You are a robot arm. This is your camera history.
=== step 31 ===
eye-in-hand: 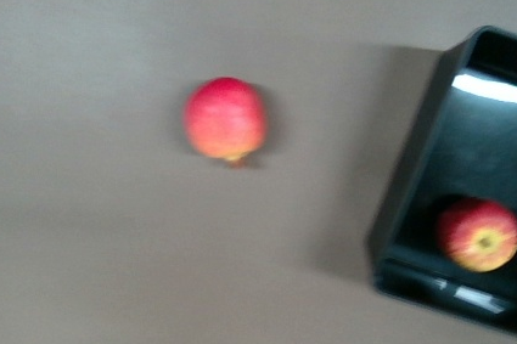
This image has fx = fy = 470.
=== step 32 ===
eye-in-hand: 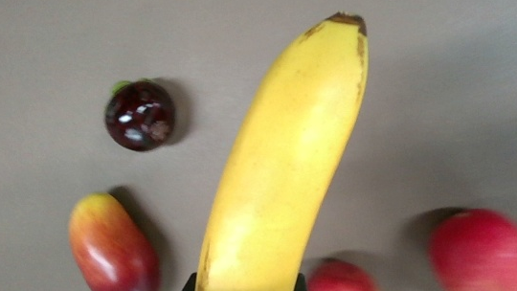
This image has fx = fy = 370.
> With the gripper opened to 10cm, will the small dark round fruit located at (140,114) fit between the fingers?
yes
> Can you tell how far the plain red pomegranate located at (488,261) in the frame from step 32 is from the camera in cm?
approx. 26.1cm
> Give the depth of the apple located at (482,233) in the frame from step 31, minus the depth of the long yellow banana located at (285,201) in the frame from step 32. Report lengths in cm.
32.6cm
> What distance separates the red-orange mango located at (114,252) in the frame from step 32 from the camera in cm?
approx. 32.5cm
